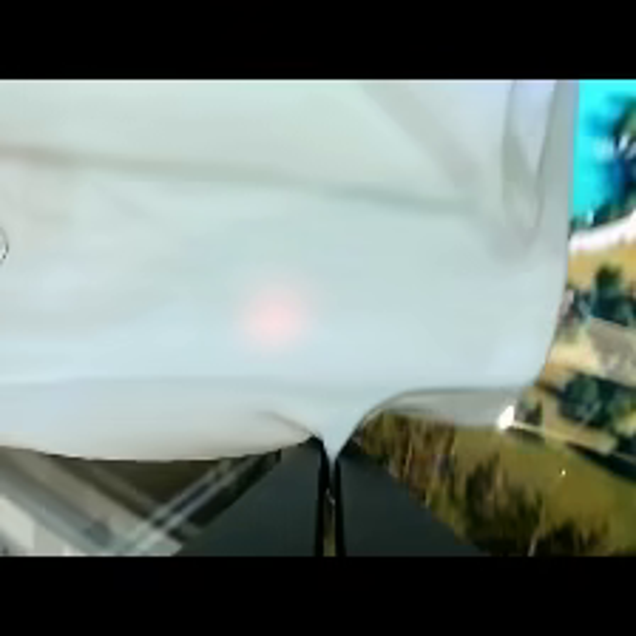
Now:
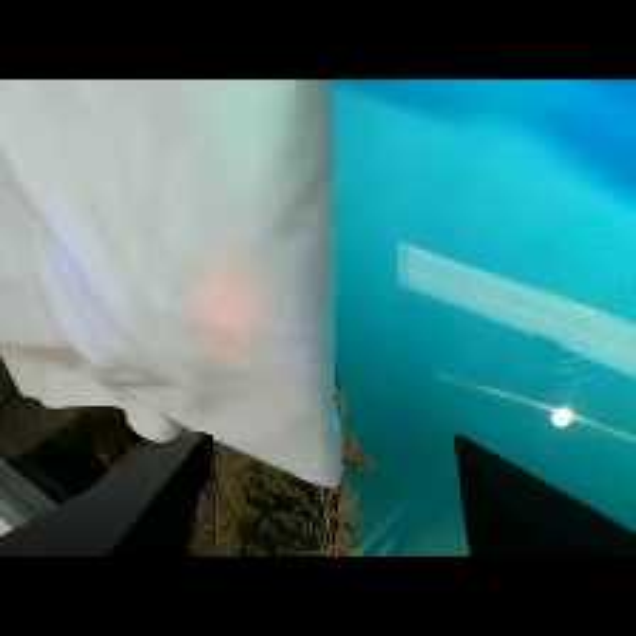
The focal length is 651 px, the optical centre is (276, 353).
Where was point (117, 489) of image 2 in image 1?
on the gripper
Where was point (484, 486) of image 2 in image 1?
on the gripper
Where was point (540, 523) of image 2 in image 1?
on the gripper
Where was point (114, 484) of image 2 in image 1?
on the gripper
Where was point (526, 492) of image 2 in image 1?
on the gripper
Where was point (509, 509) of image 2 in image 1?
on the gripper
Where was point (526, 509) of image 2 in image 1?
on the gripper
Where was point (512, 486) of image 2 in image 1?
on the gripper
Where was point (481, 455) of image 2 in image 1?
on the gripper
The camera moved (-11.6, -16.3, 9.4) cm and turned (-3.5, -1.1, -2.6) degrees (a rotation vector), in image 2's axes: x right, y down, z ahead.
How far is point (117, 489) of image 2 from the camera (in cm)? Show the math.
Match in image 1: it moves with the camera, so can't triangulate
Depth ≈ 12.7 cm
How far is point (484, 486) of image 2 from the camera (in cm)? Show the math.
Match in image 1: it moves with the camera, so can't triangulate
Depth ≈ 14.1 cm
